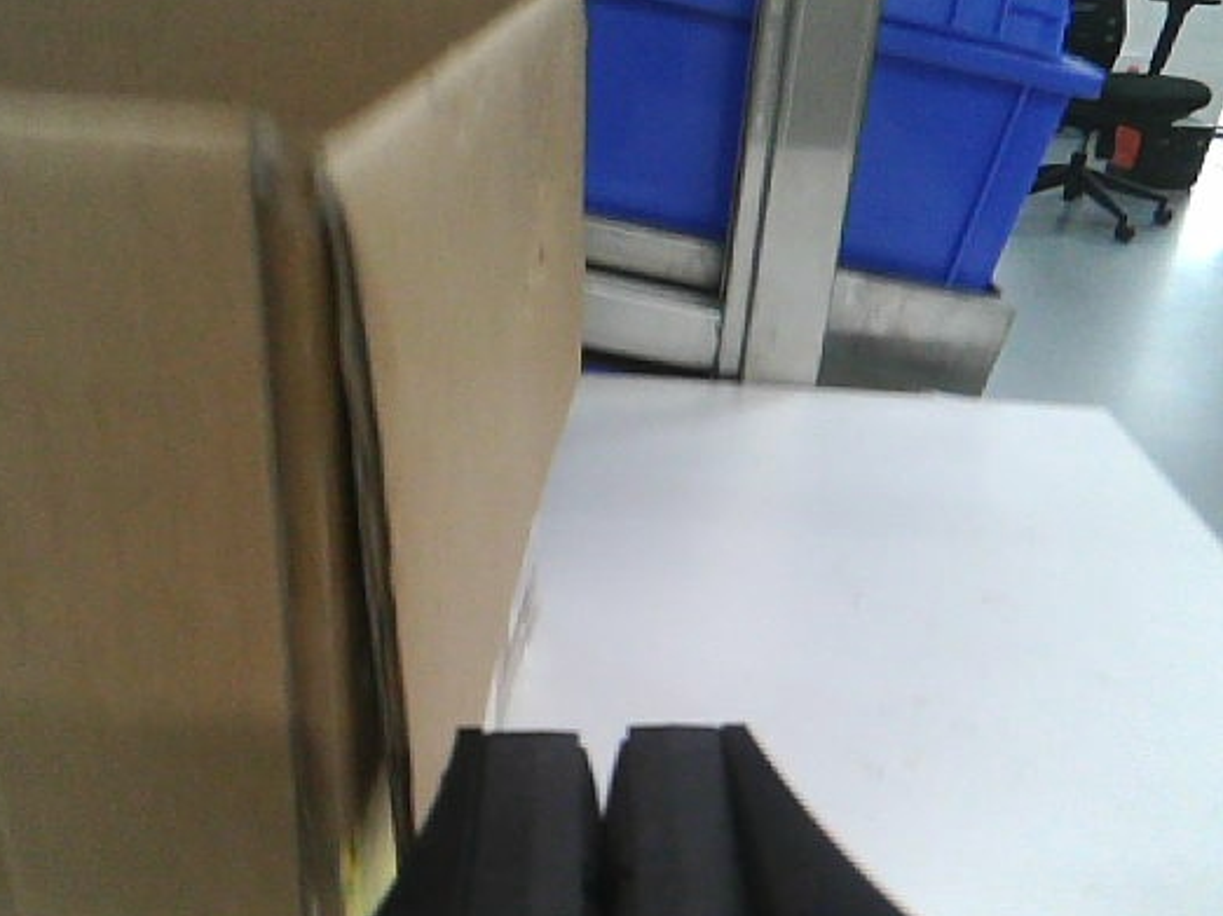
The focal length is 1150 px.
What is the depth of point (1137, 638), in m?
0.518
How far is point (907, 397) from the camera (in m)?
0.739
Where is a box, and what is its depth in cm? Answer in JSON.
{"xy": [966, 113], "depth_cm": 73.1}
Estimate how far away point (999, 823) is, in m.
0.411
